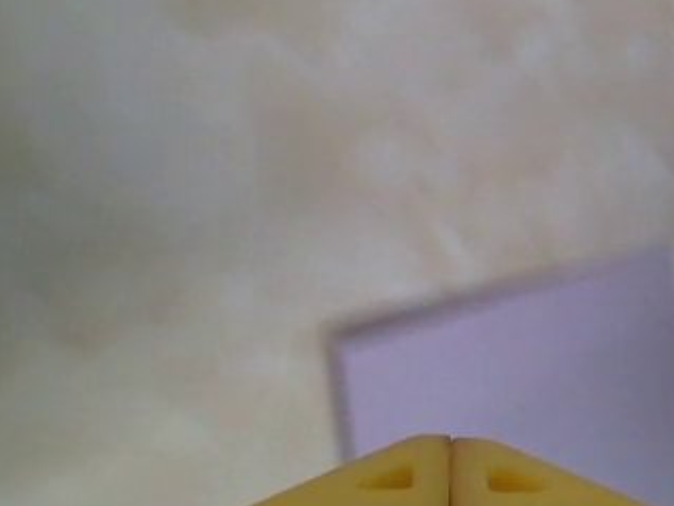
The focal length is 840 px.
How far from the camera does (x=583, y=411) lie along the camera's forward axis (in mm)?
177

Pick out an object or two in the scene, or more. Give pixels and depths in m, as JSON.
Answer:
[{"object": "sheet", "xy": [521, 373], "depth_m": 0.167}]

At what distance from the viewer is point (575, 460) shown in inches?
6.91

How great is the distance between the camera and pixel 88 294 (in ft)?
0.402

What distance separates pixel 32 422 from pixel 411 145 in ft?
0.248

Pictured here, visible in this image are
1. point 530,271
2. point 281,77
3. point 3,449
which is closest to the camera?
point 3,449

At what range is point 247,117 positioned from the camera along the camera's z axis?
0.135m

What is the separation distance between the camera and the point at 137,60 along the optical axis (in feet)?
0.411

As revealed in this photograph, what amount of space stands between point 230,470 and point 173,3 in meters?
0.072

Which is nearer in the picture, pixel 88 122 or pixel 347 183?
pixel 88 122

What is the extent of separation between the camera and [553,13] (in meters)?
0.172

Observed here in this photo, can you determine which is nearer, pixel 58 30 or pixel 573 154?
pixel 58 30

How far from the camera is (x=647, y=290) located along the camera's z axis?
189 mm

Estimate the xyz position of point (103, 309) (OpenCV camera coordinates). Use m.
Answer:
(-0.032, 0.008, 0.124)

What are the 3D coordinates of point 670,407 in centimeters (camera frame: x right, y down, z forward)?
(7.9, 3.7, 19.4)

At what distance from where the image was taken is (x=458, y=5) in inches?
6.21

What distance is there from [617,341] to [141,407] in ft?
0.349

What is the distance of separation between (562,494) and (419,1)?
102 millimetres
